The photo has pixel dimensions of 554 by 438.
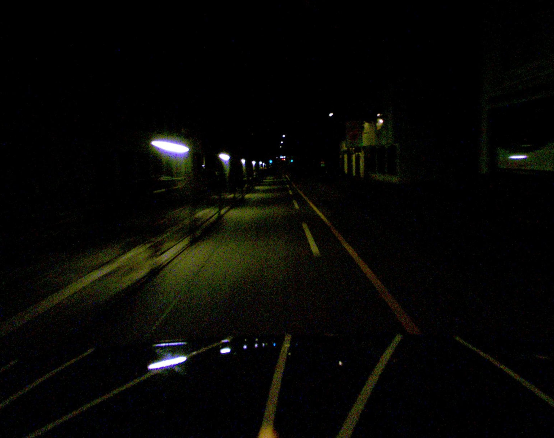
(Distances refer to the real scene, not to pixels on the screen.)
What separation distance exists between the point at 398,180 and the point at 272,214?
14.4m

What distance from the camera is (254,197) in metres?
18.0

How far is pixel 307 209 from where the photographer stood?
1231 centimetres

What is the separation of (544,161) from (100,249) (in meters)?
12.8

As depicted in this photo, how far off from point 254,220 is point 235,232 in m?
1.74

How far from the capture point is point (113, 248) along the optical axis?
7343 millimetres

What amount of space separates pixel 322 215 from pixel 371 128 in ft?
61.6

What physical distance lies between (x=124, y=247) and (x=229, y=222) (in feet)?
11.4

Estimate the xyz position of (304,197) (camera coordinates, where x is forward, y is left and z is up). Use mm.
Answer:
(16597, -1392, 1060)

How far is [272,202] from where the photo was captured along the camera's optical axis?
49.2 ft

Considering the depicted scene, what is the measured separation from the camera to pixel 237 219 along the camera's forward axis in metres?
10.9

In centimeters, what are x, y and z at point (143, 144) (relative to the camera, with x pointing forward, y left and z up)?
(2886, 1183, 651)

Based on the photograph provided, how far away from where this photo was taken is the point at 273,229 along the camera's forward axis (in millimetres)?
8866

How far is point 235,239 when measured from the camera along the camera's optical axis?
792 centimetres

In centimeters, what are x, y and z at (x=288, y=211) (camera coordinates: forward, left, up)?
(1187, -43, 26)

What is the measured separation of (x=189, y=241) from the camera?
7861 millimetres

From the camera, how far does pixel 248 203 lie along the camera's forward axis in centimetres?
1535
